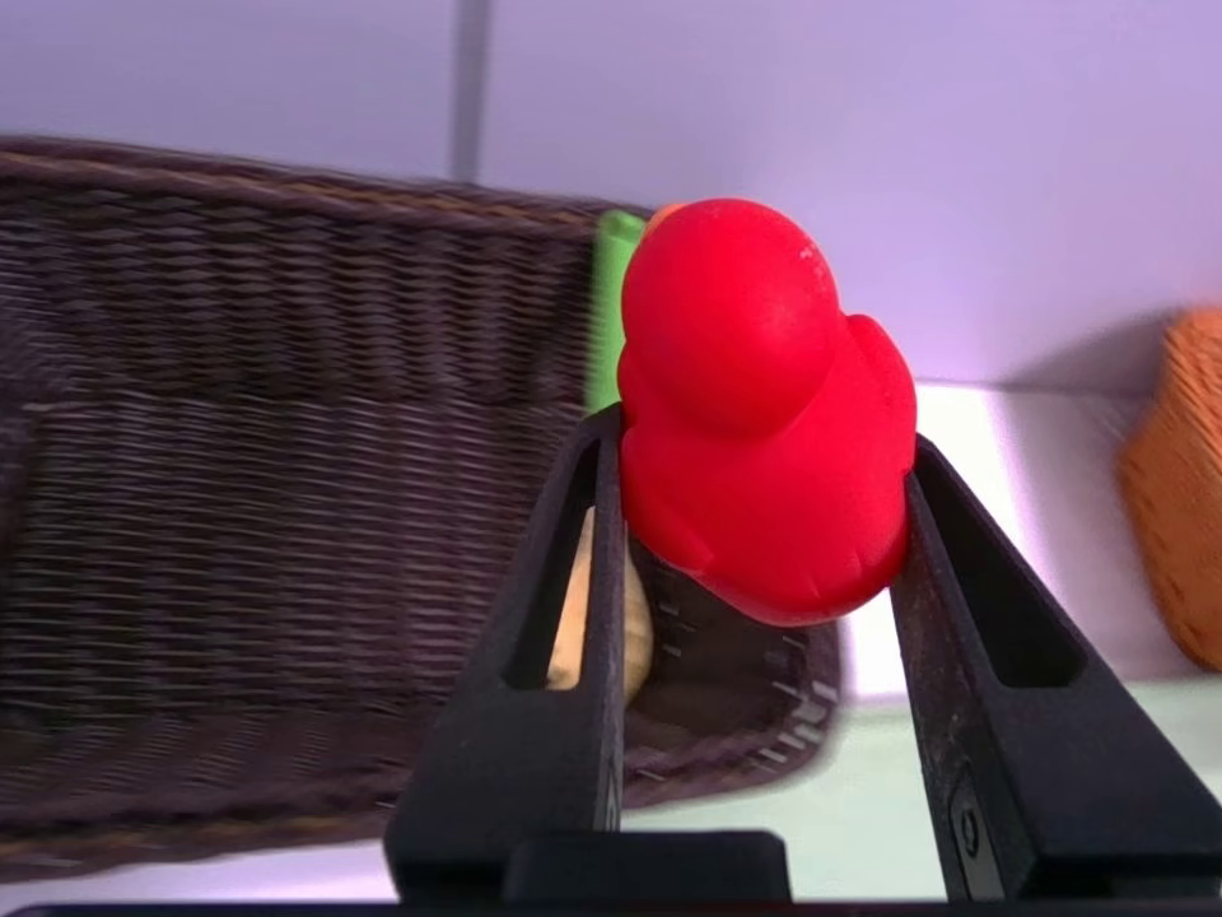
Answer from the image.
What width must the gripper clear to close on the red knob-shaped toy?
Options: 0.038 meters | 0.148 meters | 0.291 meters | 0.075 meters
0.038 meters
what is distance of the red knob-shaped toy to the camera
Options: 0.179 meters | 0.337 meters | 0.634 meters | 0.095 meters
0.095 meters
